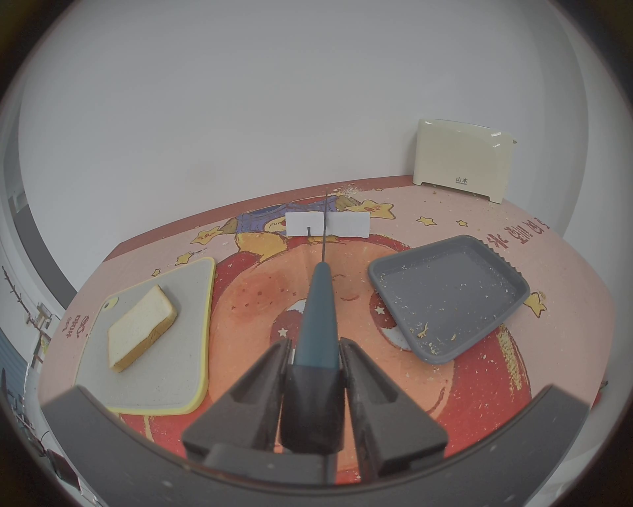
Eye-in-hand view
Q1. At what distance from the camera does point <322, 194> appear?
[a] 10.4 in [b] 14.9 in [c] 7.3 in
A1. b

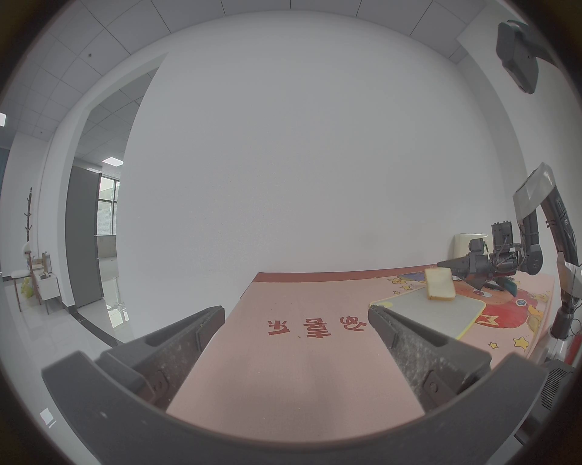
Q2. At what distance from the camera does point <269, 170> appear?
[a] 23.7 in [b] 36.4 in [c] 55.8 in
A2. a

